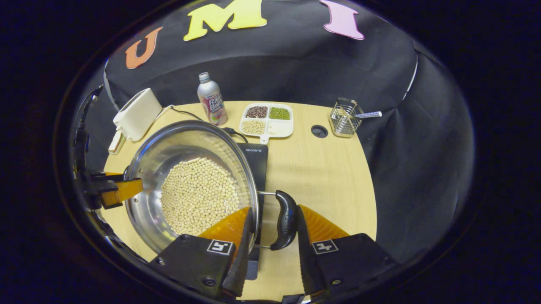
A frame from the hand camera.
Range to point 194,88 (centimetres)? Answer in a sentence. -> The depth of point 194,88 is 48.5 cm.
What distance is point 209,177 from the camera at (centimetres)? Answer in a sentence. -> In this image, the depth of point 209,177 is roughly 21.5 cm.
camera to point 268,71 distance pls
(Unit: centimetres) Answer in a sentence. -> Point 268,71 appears at a camera distance of 44.3 cm.
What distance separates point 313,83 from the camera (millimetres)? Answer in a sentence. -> The depth of point 313,83 is 482 mm.
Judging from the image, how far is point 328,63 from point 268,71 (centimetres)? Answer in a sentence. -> A straight line from point 328,63 to point 268,71 would be 24.5 cm long.
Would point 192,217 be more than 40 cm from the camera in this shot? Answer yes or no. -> no
